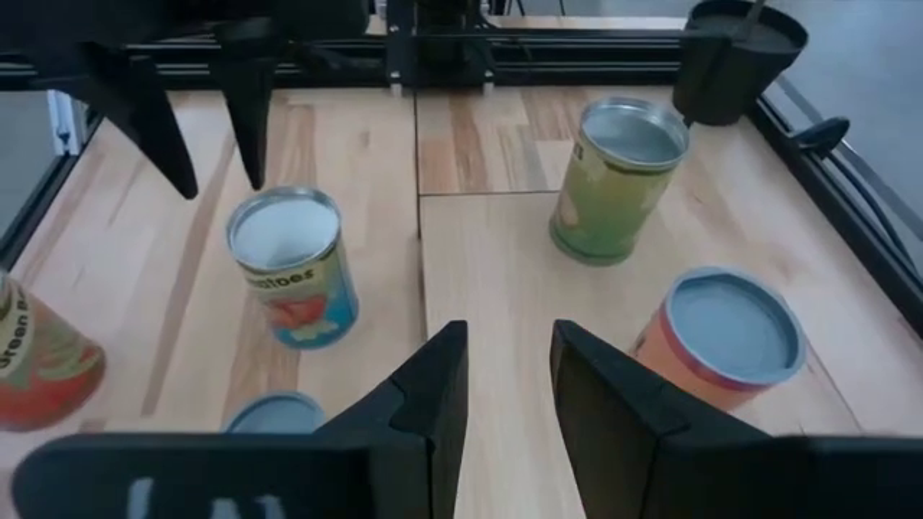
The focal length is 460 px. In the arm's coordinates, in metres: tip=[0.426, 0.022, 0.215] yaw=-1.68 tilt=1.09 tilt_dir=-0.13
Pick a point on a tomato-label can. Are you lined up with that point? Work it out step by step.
Tomato-label can: pixel (289, 267)
Where the gripper would land, going straight down: below the picture
Error right in the picture: about -0.111 m
Error up in the picture: about 0.116 m
Picture right, in the arm's axes = (cos(yaw), sin(yaw)) = (cos(-1.68), sin(-1.68)) = (-0.109, -0.994)
Picture up, in the arm's axes = (-sin(yaw), cos(yaw)) = (0.994, -0.109)
Move = error right * picture right + error up * picture up = -0.111 * (-0.109, -0.994) + 0.116 * (0.994, -0.109) = (0.127, 0.098) m
Target = tip + move = (0.426, 0.022) + (0.127, 0.098) = (0.553, 0.120) m
Distance to move = sqrt(0.127^2 + 0.098^2) = 0.160 m
Lined up (within 0.02 m)? 0.160 >= 0.02, so no
